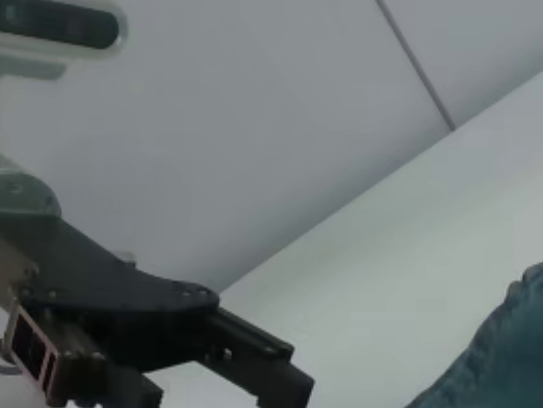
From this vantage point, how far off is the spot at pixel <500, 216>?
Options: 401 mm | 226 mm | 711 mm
711 mm

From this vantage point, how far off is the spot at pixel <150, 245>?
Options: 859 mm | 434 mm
859 mm

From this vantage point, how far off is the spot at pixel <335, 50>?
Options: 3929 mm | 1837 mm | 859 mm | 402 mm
859 mm

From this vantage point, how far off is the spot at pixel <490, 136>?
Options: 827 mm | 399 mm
827 mm

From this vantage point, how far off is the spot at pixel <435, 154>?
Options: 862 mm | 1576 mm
862 mm

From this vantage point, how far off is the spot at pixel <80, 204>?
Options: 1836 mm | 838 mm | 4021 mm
838 mm

